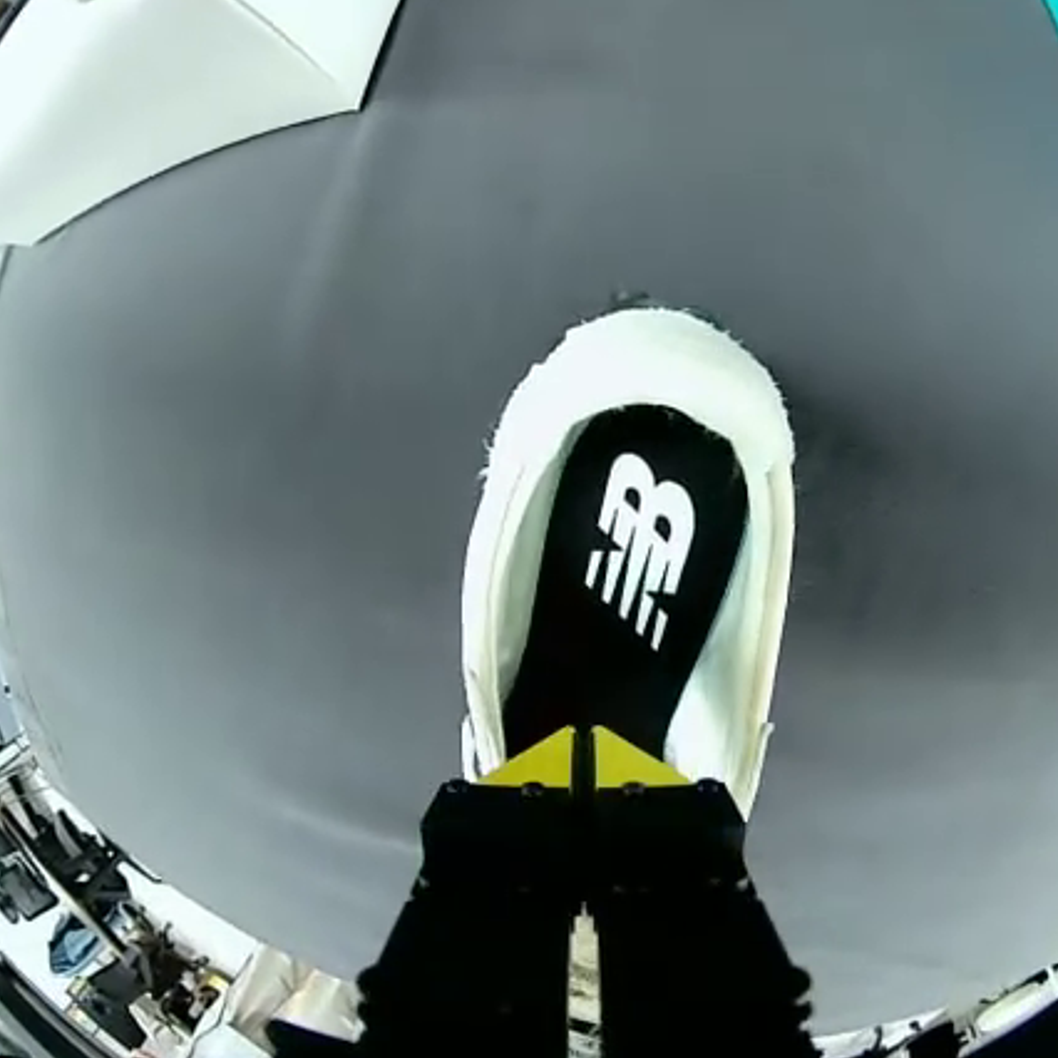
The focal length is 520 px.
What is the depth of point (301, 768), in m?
0.251
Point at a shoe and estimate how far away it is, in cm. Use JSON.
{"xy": [629, 550], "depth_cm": 15.9}
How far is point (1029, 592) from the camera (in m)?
0.185
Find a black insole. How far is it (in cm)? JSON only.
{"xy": [651, 500], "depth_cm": 15.3}
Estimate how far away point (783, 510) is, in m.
0.103
